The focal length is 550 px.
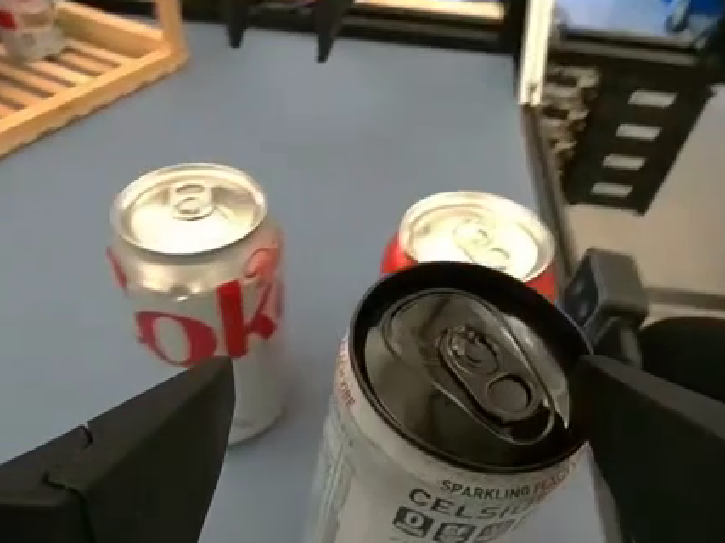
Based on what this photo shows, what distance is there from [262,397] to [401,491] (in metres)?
0.140

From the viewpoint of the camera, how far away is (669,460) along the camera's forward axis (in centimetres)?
7.9

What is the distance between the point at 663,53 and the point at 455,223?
596 millimetres

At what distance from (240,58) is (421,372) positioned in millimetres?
485

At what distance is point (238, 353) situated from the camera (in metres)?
0.212

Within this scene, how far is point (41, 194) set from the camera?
0.377 metres

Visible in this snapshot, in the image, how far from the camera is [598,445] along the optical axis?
0.321 feet

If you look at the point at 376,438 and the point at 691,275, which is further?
the point at 691,275

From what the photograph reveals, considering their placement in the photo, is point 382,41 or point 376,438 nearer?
point 376,438

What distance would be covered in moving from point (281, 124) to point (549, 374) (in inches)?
14.78

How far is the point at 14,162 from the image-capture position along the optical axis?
1.319 ft

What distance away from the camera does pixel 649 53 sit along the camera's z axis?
2.092 ft

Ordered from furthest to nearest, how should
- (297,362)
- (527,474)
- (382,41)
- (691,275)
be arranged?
(691,275) > (382,41) > (297,362) > (527,474)

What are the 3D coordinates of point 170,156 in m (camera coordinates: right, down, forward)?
(-0.144, -0.085, 0.410)

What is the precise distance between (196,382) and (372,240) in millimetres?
269

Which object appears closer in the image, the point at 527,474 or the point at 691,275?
the point at 527,474

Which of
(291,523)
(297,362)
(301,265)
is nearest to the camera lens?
(291,523)

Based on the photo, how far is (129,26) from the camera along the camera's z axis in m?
0.502

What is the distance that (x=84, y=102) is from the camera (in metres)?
0.435

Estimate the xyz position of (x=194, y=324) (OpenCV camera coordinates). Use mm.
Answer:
(-61, 19, 196)

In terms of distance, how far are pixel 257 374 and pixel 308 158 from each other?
22.6cm

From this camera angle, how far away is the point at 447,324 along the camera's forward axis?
118mm

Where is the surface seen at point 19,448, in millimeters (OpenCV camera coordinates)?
(-160, 83, 250)
